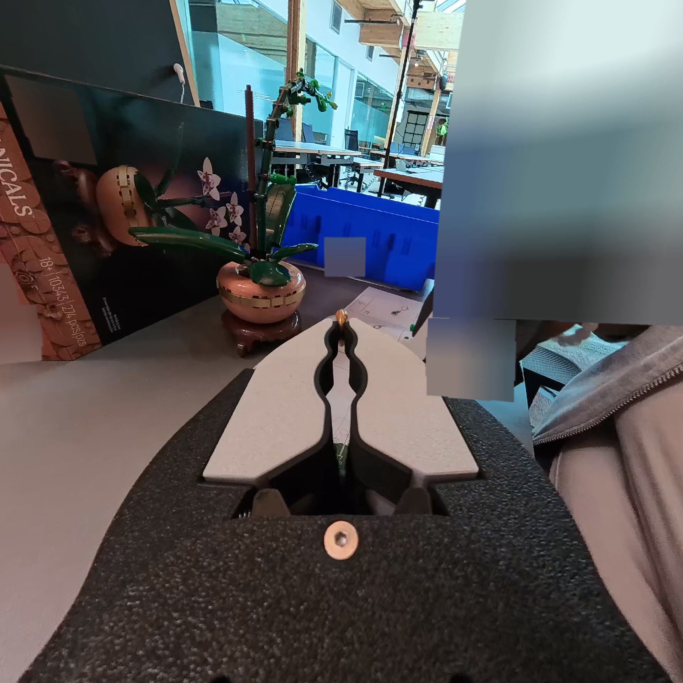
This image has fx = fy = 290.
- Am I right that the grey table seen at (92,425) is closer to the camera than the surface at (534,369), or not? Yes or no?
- yes
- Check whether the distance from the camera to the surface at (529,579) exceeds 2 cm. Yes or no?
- yes
